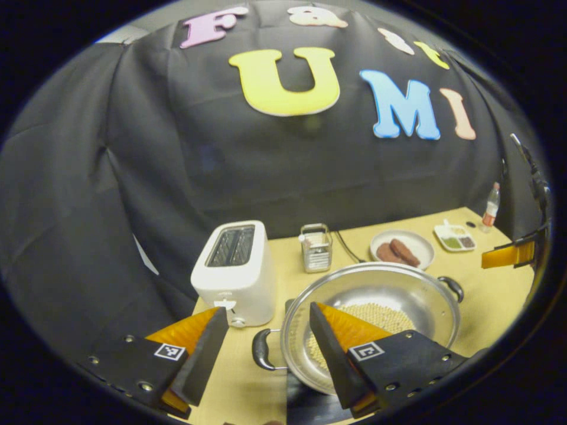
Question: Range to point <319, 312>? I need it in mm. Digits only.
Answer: 120

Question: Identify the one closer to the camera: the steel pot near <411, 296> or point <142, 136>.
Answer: steel pot near <411, 296>

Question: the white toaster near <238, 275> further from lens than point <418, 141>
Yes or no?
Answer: no

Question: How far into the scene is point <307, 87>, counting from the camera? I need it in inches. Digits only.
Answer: 16.7

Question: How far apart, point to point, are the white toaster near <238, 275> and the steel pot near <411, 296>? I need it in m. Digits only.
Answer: 0.309

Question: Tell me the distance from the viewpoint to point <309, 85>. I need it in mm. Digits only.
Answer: 423

